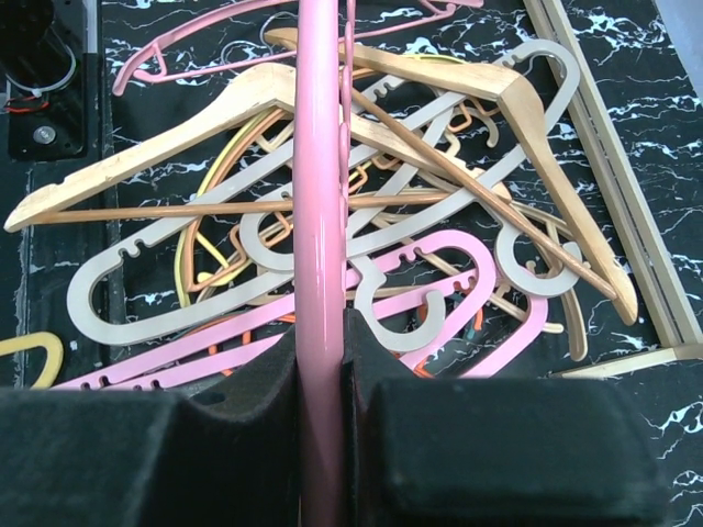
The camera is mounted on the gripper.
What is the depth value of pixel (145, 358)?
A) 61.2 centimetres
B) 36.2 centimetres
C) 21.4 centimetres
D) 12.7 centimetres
B
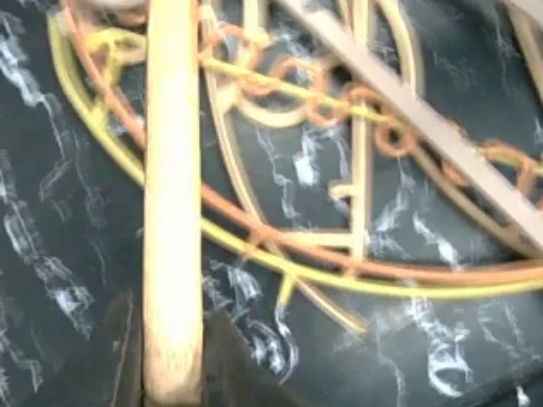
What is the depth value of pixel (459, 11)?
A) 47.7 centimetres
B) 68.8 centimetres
A
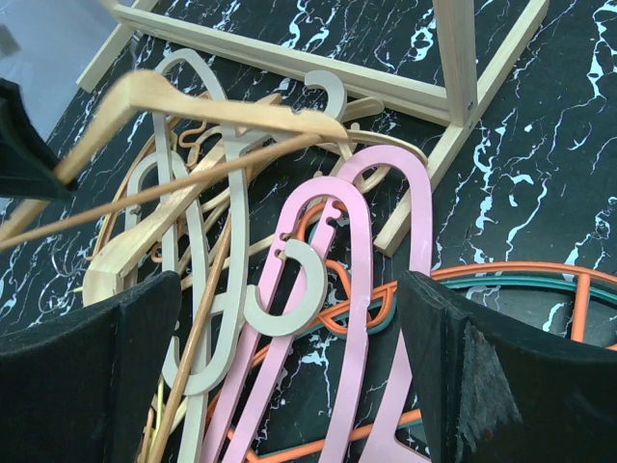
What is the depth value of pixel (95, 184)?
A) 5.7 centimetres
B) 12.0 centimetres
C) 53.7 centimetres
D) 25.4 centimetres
C
